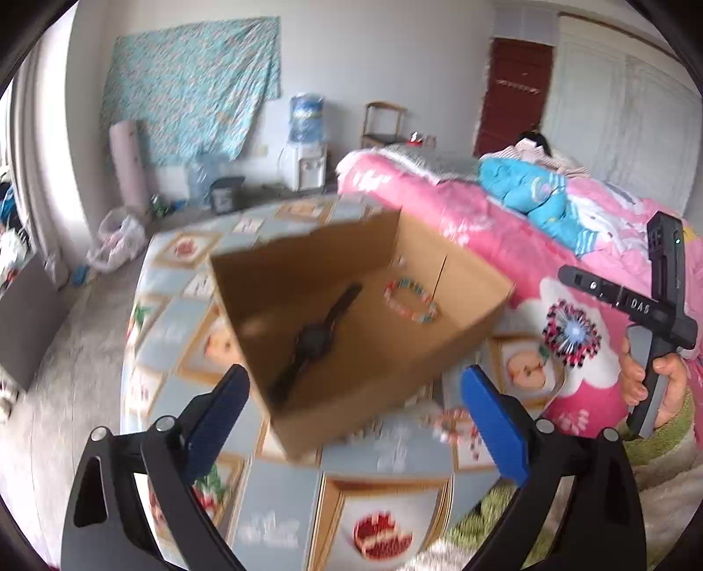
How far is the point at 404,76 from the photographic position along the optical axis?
68.00 inches

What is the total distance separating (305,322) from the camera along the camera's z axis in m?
0.351

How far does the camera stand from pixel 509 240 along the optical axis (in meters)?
0.522

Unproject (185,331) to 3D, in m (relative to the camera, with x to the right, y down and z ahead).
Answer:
(-0.226, 0.049, 0.316)

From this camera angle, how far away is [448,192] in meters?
0.717

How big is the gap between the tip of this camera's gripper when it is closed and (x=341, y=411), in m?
0.084

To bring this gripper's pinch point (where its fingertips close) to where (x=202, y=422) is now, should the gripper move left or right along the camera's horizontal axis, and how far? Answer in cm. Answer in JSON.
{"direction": "left", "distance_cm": 4.6}

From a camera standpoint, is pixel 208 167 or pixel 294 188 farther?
pixel 294 188

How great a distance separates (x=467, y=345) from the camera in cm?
28.1

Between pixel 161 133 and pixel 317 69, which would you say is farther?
pixel 317 69

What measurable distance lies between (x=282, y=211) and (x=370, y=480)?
0.558 meters

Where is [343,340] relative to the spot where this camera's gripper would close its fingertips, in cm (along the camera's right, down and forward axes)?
(-1.0, 2.1, 20.5)

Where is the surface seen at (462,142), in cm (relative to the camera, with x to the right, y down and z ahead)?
(121.3, -169.3, 245.5)

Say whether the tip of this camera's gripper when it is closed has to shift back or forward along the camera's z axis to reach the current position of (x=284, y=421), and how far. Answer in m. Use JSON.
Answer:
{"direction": "forward", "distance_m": 0.028}

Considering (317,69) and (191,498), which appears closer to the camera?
(191,498)

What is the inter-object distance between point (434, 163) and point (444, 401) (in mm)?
803

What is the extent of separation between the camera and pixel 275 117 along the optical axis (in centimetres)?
160.4

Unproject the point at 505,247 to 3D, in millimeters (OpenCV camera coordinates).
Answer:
(320, -102, 493)

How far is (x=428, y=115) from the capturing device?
2.082 meters

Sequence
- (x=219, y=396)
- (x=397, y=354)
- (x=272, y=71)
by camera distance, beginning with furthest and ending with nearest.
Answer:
1. (x=272, y=71)
2. (x=397, y=354)
3. (x=219, y=396)

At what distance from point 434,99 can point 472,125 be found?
672 mm

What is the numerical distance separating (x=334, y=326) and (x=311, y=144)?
175.1 cm

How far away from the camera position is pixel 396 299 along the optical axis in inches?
15.71

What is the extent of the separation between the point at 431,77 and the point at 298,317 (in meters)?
2.626

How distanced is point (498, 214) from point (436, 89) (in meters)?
2.167

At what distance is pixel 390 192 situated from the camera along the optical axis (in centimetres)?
71.4

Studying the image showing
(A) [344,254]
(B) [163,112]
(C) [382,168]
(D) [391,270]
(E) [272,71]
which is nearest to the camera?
(A) [344,254]
